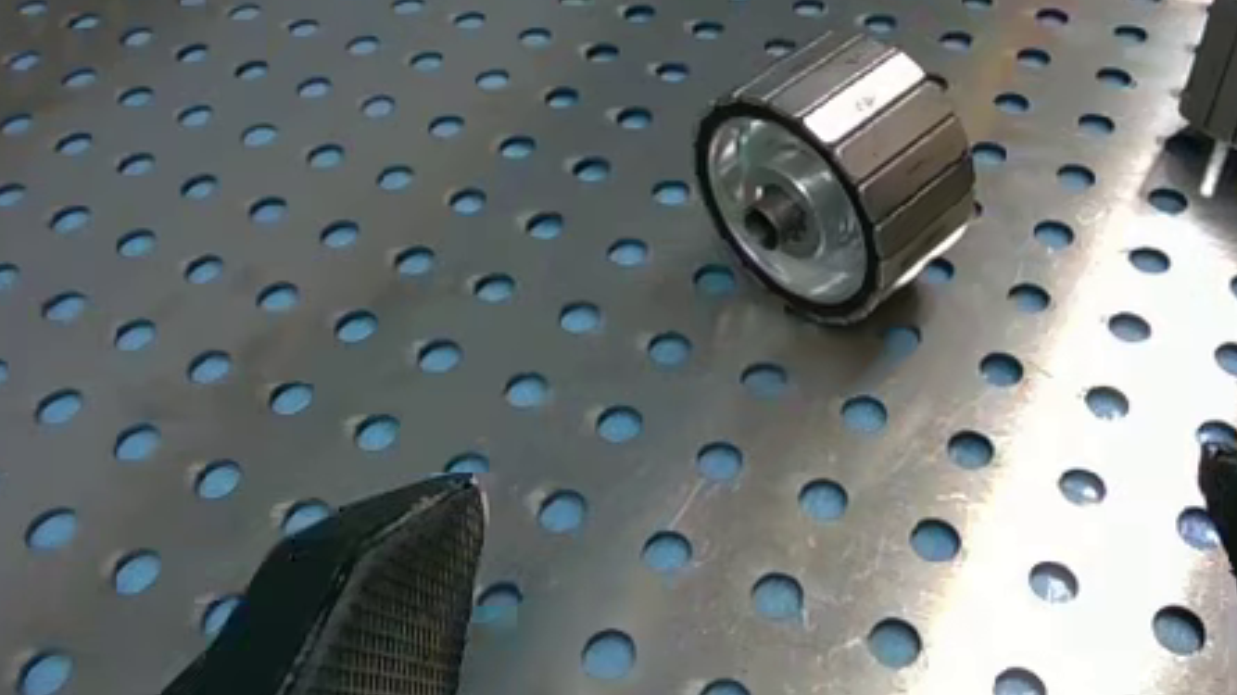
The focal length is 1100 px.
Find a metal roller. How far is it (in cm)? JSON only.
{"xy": [835, 170], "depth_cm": 15.8}
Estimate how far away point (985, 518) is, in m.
0.156
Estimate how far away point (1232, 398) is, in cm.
16.9
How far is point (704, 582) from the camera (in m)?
0.151
